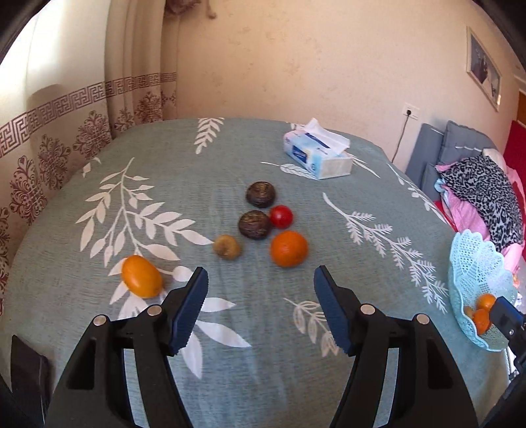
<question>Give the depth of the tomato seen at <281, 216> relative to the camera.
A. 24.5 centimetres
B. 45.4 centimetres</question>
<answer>A</answer>
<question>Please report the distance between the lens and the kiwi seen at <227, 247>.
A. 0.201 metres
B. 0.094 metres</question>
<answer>A</answer>
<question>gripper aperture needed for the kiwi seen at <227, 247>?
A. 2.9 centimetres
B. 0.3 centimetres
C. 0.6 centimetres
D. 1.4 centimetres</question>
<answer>A</answer>
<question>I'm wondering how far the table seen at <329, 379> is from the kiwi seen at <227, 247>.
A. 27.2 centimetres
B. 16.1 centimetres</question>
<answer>B</answer>
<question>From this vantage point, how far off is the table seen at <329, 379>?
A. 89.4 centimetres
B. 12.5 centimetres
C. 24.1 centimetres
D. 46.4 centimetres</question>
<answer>B</answer>
